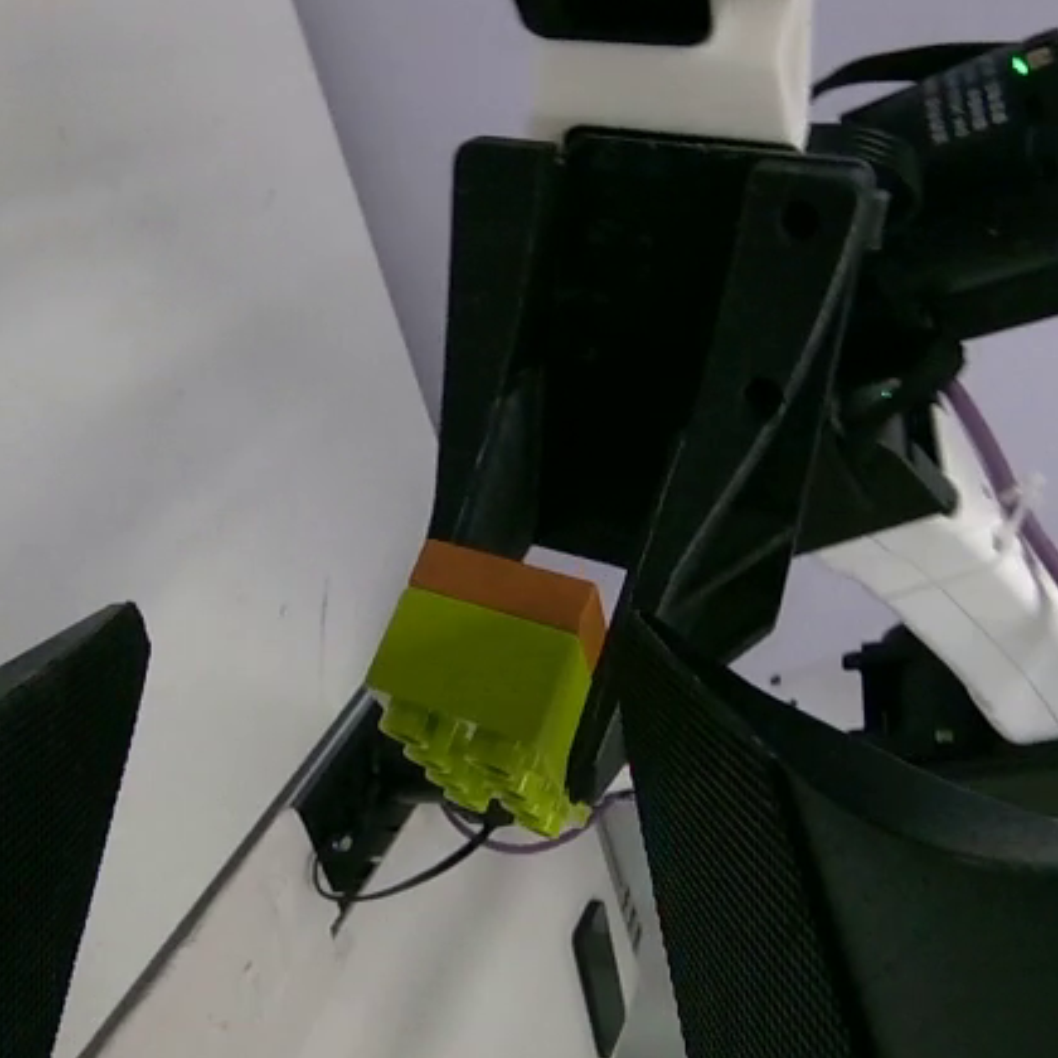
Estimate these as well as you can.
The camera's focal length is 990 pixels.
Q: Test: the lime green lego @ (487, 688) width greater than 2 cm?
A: yes
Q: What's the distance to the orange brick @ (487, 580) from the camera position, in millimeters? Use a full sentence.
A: From the viewpoint of this photo, the orange brick @ (487, 580) is 168 mm away.
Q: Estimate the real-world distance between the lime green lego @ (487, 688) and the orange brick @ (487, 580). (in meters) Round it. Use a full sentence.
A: In the real scene, the lime green lego @ (487, 688) and the orange brick @ (487, 580) are separated by 0.02 m, point to point.
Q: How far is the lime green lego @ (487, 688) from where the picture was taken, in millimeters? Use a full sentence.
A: In this image, the depth of the lime green lego @ (487, 688) is roughly 161 mm.
